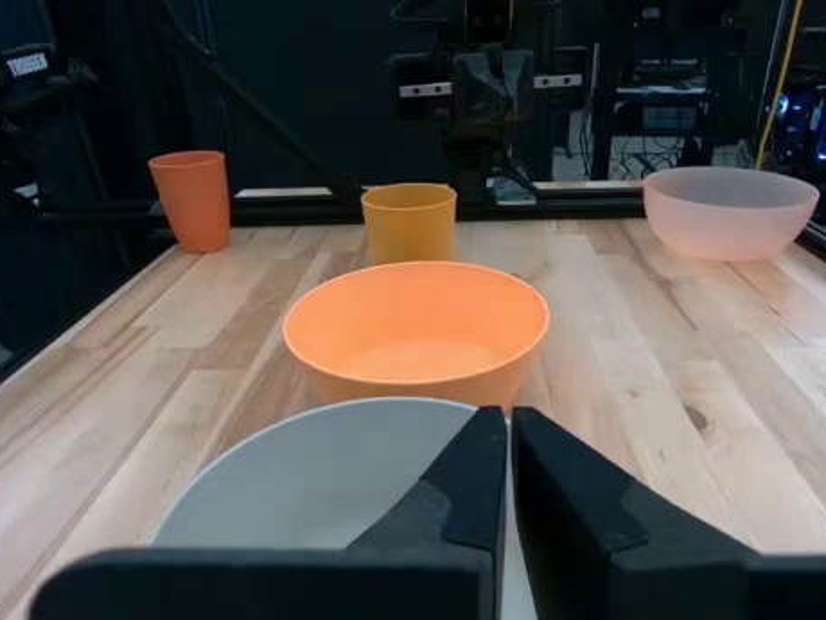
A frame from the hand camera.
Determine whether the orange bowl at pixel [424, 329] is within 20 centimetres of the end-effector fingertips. No
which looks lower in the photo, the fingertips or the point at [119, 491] The point at [119, 491]
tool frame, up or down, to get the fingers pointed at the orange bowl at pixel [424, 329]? Down
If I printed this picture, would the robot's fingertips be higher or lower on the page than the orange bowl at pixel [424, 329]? Lower
